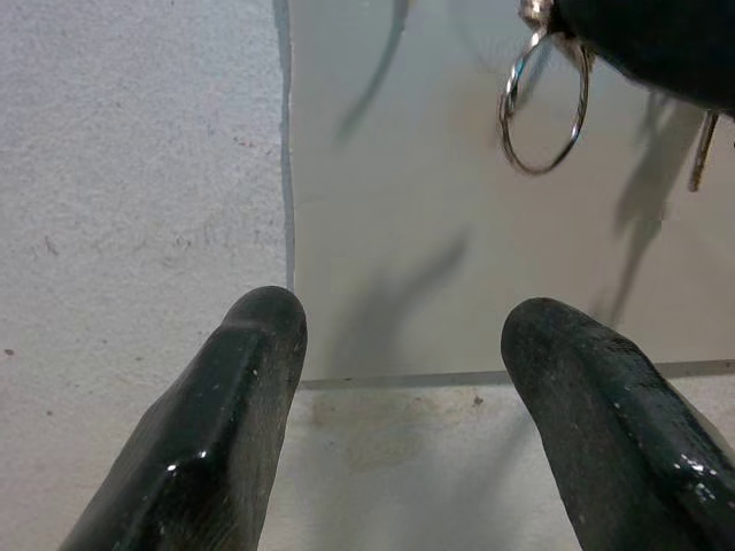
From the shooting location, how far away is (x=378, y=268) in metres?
0.218

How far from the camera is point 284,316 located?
0.291 feet

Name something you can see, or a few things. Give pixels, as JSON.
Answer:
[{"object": "ring", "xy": [543, 115]}]

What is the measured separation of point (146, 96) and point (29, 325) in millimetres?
117

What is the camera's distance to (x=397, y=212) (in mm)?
210

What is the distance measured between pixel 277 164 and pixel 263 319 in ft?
0.435

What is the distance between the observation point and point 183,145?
0.637 feet

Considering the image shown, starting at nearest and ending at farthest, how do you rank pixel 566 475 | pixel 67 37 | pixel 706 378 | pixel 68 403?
pixel 566 475 < pixel 67 37 < pixel 68 403 < pixel 706 378

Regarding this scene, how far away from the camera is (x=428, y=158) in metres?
0.203

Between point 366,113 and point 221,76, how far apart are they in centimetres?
6.1

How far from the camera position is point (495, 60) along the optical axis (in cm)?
19.3

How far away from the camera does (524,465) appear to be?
269 mm

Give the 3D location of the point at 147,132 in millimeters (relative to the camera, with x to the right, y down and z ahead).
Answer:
(-93, -59, 191)

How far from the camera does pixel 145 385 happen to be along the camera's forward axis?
22.5 centimetres

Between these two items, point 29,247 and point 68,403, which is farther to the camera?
point 68,403

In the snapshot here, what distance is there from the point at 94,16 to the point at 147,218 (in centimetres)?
7.9

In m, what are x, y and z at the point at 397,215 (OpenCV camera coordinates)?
(0.011, -0.027, 0.210)

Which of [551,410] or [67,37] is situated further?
[67,37]
